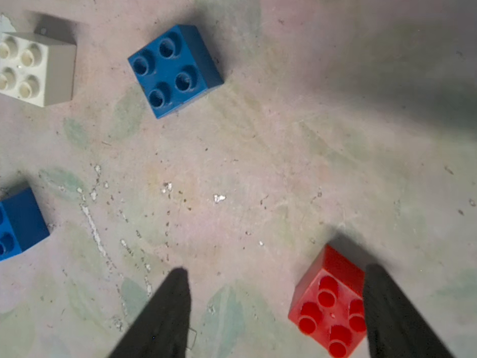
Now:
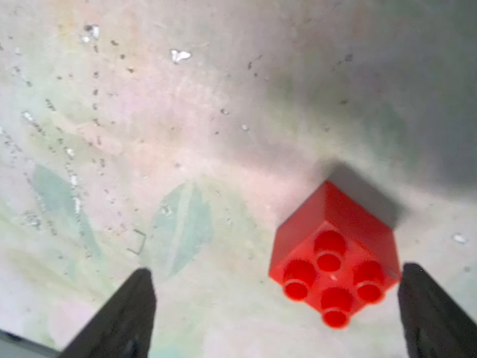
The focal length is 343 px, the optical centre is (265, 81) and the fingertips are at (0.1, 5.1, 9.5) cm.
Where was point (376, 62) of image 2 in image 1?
[336, 196]
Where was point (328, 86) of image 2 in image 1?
[310, 213]
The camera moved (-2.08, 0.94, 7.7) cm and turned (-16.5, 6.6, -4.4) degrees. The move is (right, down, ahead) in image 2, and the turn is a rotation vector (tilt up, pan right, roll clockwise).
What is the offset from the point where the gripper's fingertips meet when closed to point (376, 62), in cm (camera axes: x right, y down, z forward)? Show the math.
In image 1: (336, 196)
Lens distortion: small
With the camera's turn undone = (336, 196) rotated by (16.5, -6.6, 4.4) degrees = (288, 95)
Parallax in x = 288 − 376 = -88 px
Pixels from centre = 288 − 265 = 23 px
Depth = (focal length × move right − pixels from centre × move ahead) / parallax = (343 × (-2.08) − 23 × 7.7) / (-88) = (-713.44 − 177.1) / (-88) = -890.54 / (-88) = 10.1 cm
Right of the camera = (x − centre x) × depth / focal length = (376 − 265) × 10.1 / 343 = 3.3 cm
Down from the camera = (y − centre y) × depth / focal length = (62 − 81) × 10.1 / 343 = -0.6 cm
Offset = (right, down, depth) − fingertips = (3.3, -0.6, 10.1) − (0.1, 5.1, 9.5) = (3.2, -5.7, 0.6) cm
Between the fingers? no
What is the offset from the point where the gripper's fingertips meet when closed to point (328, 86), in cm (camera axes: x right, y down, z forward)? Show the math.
In image 1: (310, 213)
Lens distortion: small
With the camera's turn undone = (310, 213) rotated by (16.5, -6.6, 4.4) degrees = (263, 109)
Parallax in x = 263 − 328 = -65 px
Pixels from centre = 263 − 265 = -2 px
Depth = (focal length × move right − pixels from centre × move ahead) / parallax = (343 × (-2.08) − (-2) × 7.7) / (-65) = (-713.44 − (-15.4)) / (-65) = -698.04 / (-65) = 10.7 cm
Right of the camera = (x − centre x) × depth / focal length = (328 − 265) × 10.7 / 343 = 2.0 cm
Down from the camera = (y − centre y) × depth / focal length = (86 − 81) × 10.7 / 343 = 0.2 cm
Offset = (right, down, depth) − fingertips = (2.0, 0.2, 10.7) − (0.1, 5.1, 9.5) = (1.9, -4.9, 1.2) cm
Between the fingers? no
